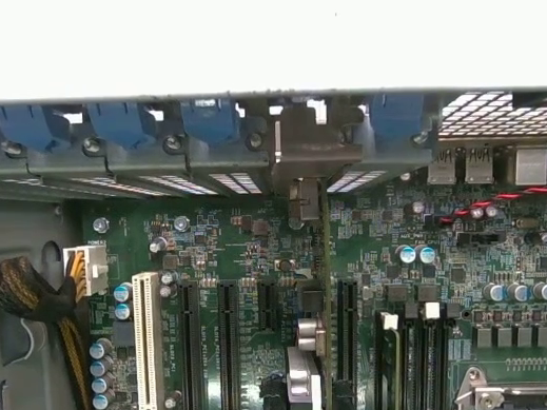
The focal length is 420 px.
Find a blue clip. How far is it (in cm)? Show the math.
Location: (127, 125)
Opposite edges: (93, 125), (155, 125)
Span in pixels = 155 - 93 = 62 px
Actual span ≈ 1.4 cm
Depth = focal length · actual span / span in pixels = 420 · 1.4 / 62 = 9.5 cm
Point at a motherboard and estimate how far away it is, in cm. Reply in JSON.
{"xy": [499, 294], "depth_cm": 21.3}
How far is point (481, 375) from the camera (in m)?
0.218
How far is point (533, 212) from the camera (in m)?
0.211
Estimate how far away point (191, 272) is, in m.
0.215
